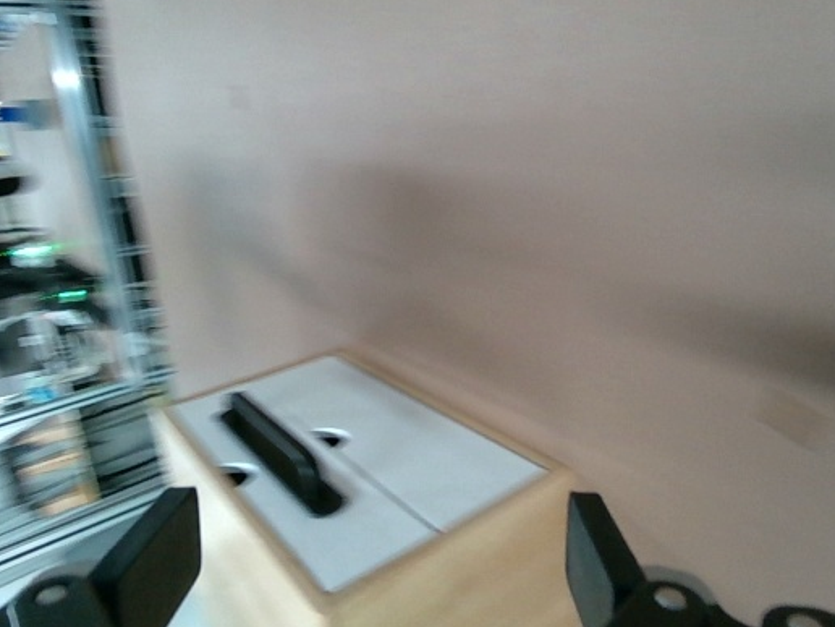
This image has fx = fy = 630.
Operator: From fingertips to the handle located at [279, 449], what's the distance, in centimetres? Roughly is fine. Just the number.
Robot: 33
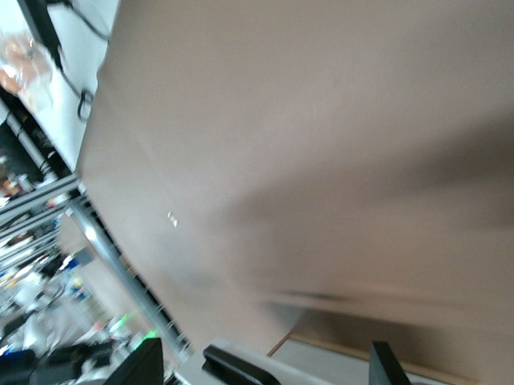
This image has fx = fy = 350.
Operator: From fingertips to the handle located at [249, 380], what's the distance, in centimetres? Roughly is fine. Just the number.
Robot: 25
